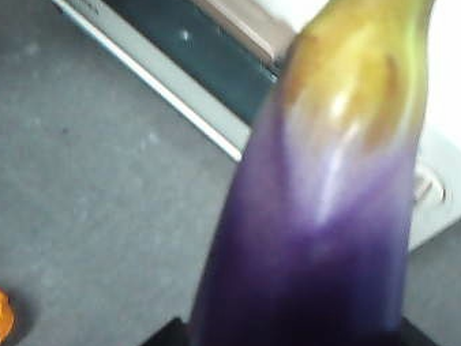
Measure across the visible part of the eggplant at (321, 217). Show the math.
True span ≈ 3.0 cm
Endpoints: (224, 206), (410, 228)
Span in the image = √((410 - 224)² + (228 - 206)²) = 187 px
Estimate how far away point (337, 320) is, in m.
0.087
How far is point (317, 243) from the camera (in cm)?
8.7
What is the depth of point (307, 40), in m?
0.101
